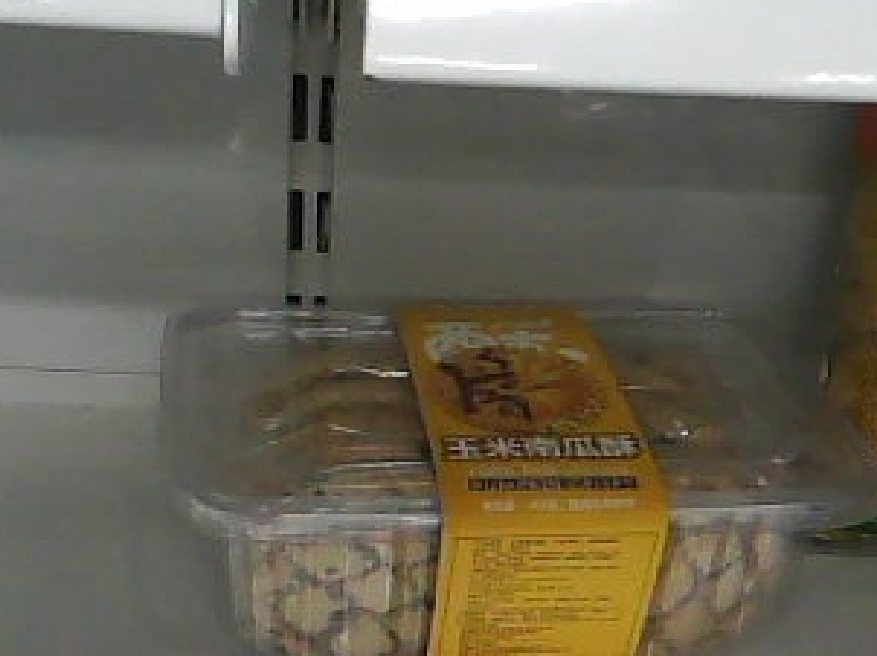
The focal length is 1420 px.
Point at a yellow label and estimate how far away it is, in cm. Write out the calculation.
Position in the image: (547, 480)
Edge pixels: (443, 500), (661, 484)
Size in the image = sqrt((661 - 443)^2 + (500 - 484)^2) = 219 px
True size: about 7.0 cm
Distance from the camera = focal length * true size / size in the image = 1420 * 7.0 / 219 = 45.4 cm
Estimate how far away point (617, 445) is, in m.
0.471
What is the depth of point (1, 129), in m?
0.589
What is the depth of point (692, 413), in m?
0.505
